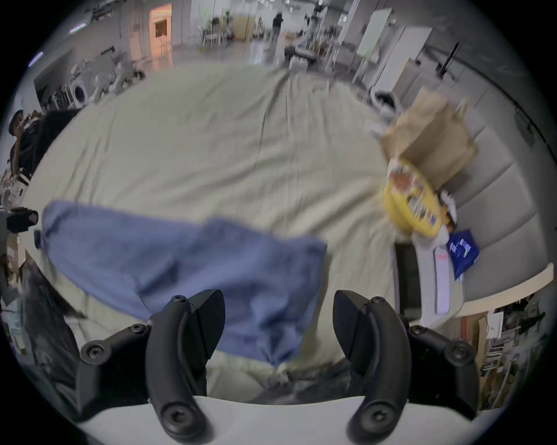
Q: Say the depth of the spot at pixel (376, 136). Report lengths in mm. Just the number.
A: 440
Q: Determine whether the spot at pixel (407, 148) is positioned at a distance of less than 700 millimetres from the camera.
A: Yes.
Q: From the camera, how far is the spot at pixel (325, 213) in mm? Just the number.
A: 276
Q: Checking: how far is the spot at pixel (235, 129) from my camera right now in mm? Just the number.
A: 319
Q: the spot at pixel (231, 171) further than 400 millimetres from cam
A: No.
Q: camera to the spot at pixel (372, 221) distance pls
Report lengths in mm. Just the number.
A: 293
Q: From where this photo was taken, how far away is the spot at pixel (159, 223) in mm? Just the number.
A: 210
